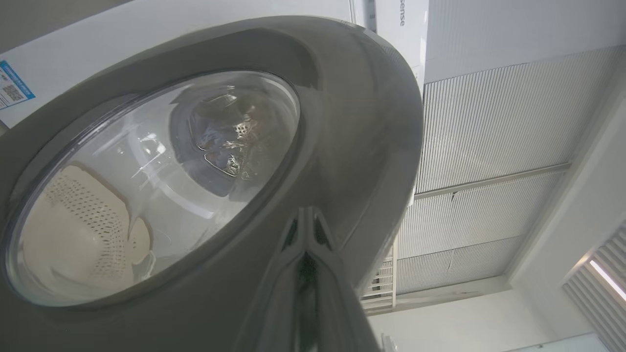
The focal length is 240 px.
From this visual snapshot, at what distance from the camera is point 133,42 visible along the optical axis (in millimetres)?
346

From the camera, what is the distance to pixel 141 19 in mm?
330

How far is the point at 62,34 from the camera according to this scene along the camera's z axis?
0.33 meters

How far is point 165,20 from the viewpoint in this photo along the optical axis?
0.33 meters

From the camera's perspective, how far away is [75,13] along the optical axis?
0.35m

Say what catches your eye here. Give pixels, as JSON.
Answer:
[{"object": "ribbed wall panel", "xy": [488, 146]}]
